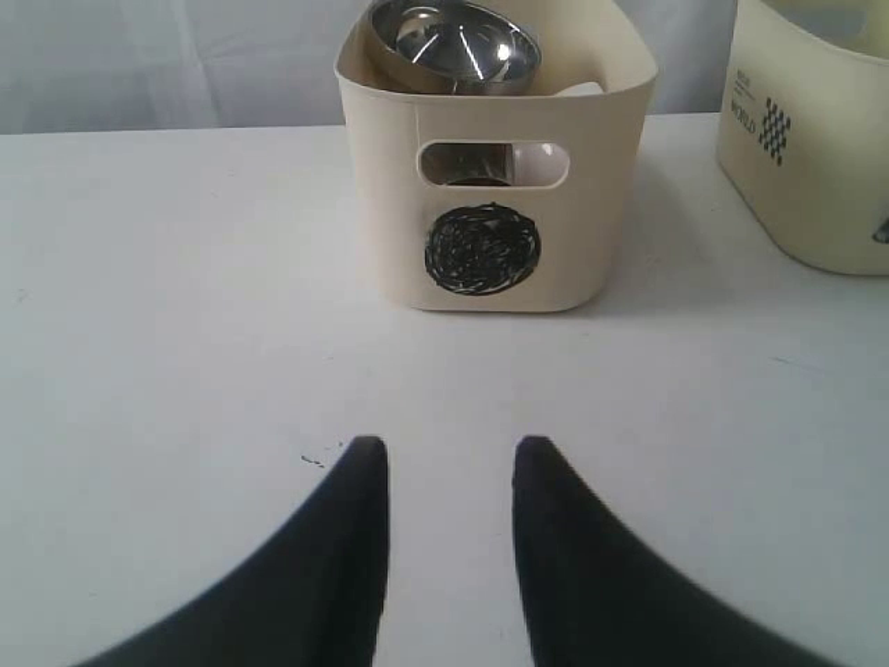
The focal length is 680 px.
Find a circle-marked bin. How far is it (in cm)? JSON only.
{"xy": [522, 249], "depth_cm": 37.8}
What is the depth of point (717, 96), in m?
0.713
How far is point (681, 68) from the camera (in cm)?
69.4
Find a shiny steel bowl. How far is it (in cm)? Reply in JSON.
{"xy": [436, 47], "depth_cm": 47.9}
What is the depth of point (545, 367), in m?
0.385
